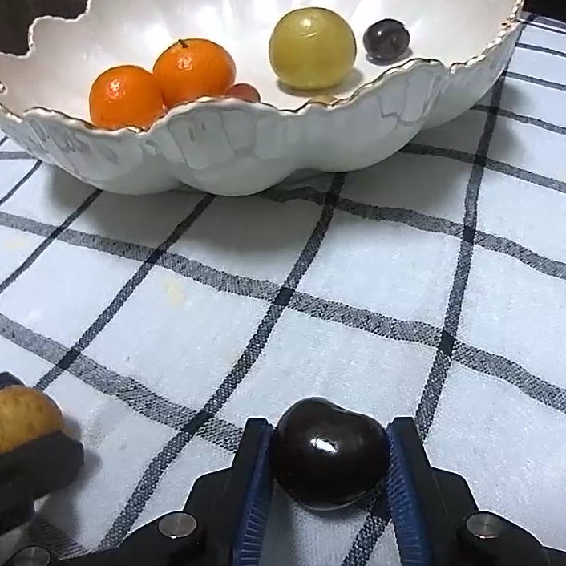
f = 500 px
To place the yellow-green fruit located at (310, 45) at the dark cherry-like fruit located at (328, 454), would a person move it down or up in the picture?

down

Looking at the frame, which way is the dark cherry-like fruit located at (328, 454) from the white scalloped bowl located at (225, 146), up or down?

down

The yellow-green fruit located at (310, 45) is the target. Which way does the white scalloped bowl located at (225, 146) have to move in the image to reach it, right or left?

right

